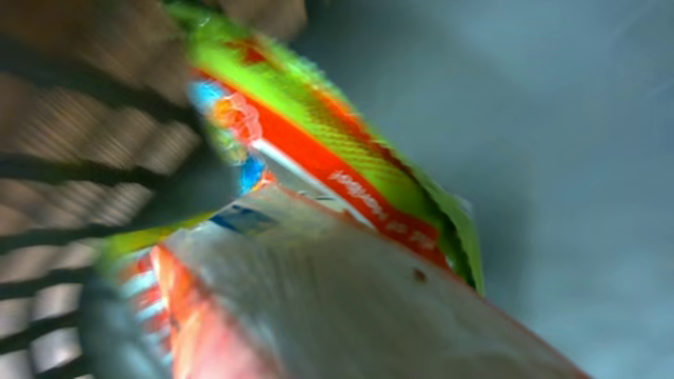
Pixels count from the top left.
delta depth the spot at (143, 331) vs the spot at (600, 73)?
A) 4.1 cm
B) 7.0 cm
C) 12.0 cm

A) 4.1 cm

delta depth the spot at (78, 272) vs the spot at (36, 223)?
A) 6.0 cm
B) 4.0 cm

B) 4.0 cm

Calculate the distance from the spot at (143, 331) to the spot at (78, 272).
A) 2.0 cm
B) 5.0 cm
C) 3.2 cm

B) 5.0 cm

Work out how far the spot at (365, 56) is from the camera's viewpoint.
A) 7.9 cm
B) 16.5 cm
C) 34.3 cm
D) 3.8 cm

B) 16.5 cm

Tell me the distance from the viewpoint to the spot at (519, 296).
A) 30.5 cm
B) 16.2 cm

B) 16.2 cm

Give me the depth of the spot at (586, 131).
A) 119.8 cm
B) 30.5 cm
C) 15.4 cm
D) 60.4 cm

C) 15.4 cm

